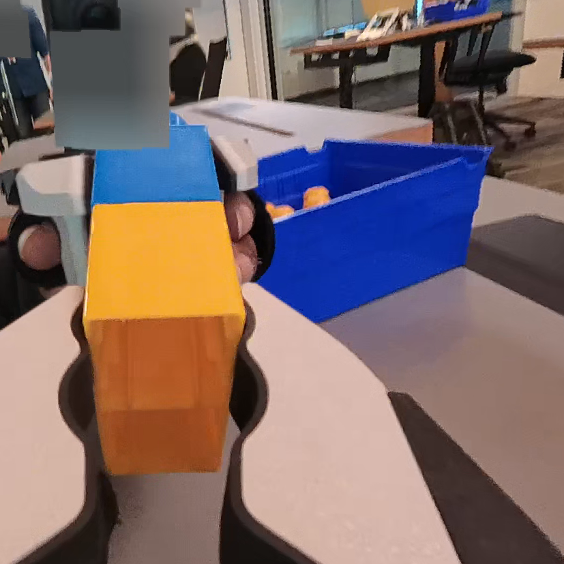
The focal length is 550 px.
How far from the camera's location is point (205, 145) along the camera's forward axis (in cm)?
15.7

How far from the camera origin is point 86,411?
9.9 cm

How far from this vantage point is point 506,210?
2.261 ft

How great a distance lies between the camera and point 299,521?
71 millimetres

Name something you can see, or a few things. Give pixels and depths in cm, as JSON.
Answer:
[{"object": "blue block", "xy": [155, 173], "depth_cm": 14.3}, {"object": "orange block", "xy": [160, 333], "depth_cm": 10.7}]

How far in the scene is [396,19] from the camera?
3357mm

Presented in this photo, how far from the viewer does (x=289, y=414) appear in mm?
90
